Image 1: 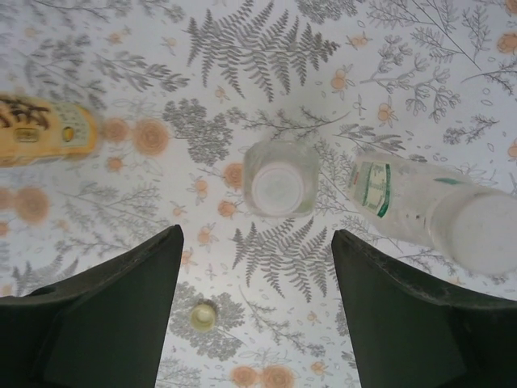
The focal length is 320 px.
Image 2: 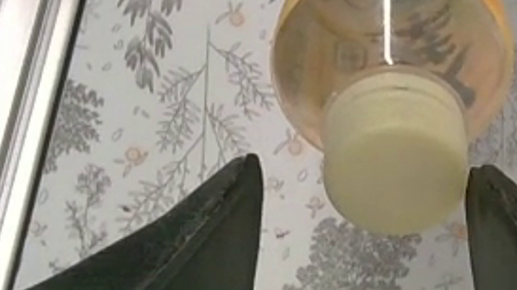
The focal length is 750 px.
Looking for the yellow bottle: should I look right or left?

right

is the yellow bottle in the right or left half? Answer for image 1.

left

